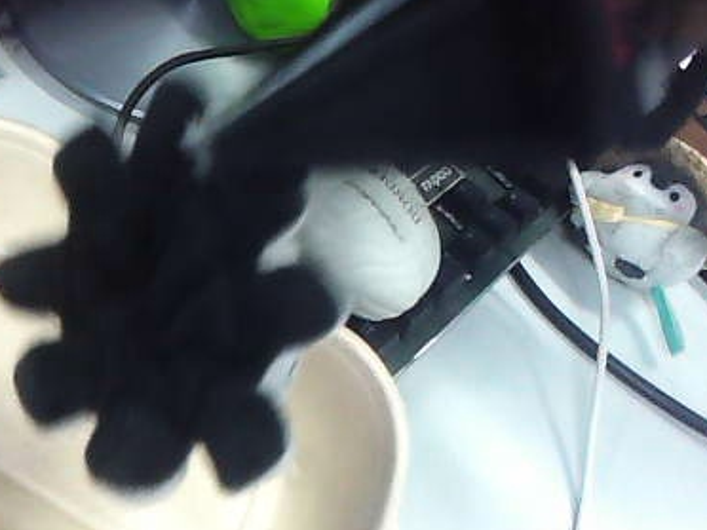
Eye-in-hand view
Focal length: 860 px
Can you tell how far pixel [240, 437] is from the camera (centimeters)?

about 16.9 cm

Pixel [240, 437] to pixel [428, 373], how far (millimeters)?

about 215 mm

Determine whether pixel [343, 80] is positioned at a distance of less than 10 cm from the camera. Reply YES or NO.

NO

